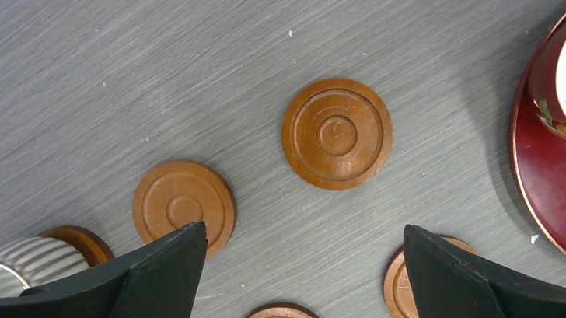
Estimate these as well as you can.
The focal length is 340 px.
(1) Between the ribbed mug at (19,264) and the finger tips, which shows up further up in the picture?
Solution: the finger tips
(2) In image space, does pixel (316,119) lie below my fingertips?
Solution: no
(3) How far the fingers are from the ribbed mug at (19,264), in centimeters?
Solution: 29.7cm
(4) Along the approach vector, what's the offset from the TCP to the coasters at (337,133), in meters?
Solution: 0.175m
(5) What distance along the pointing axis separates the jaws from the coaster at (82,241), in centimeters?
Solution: 10.6cm
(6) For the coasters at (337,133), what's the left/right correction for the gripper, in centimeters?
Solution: right 3.0cm
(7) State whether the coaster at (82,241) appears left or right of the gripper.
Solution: left
